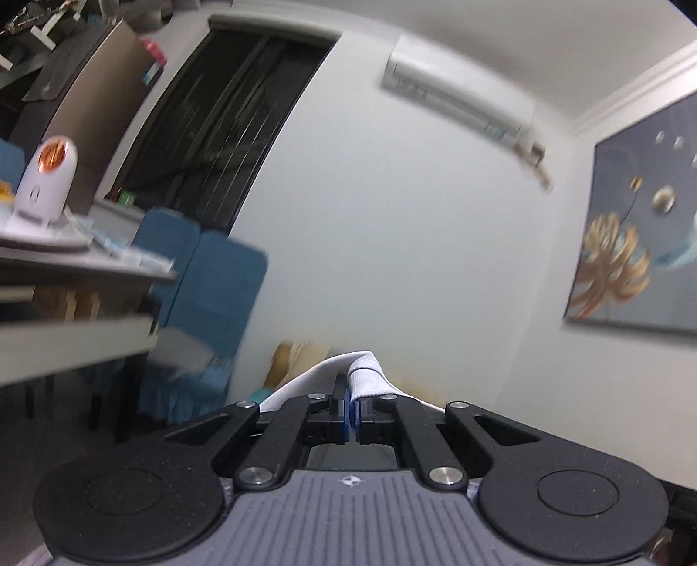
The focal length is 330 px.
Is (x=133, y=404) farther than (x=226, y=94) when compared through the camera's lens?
No

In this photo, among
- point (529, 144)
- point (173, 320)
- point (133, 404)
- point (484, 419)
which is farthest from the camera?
point (529, 144)

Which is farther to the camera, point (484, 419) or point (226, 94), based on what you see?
point (226, 94)

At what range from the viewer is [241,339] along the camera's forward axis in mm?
1471

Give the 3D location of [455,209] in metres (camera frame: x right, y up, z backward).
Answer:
(0.510, 0.472, -1.499)

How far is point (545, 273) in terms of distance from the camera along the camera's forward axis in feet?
4.97

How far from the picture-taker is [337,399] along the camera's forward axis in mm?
114

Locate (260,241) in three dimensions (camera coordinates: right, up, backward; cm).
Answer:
(-42.9, 29.7, -146.2)

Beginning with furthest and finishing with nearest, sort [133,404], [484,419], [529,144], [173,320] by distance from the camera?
[529,144], [173,320], [133,404], [484,419]

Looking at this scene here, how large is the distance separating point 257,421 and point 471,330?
1550 mm

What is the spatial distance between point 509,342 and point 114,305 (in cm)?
165.0

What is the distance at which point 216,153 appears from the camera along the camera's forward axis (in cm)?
151.7

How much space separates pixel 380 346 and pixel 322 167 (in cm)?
89.6

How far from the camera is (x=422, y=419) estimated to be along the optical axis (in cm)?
8.6

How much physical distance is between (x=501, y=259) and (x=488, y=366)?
21.41 inches

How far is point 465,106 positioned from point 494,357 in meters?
1.31

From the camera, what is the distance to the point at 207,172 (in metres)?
1.53

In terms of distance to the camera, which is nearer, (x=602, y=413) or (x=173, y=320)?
(x=602, y=413)

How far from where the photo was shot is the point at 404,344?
4.895 feet

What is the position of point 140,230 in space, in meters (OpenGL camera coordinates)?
(-1.032, 0.366, -1.318)

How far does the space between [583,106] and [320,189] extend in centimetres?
166.6

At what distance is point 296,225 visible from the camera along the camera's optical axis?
4.809 ft

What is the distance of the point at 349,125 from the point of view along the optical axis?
1.46 metres
